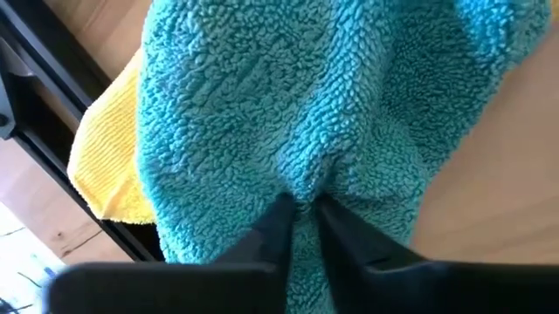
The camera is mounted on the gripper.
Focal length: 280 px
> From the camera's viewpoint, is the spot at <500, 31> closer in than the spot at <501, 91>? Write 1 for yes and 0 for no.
1
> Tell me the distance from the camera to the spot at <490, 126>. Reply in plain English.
It's roughly 12.3 cm from the lens.
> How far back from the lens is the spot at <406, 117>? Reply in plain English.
Maybe 10.9 cm.
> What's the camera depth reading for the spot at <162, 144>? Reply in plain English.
Roughly 9.8 cm.
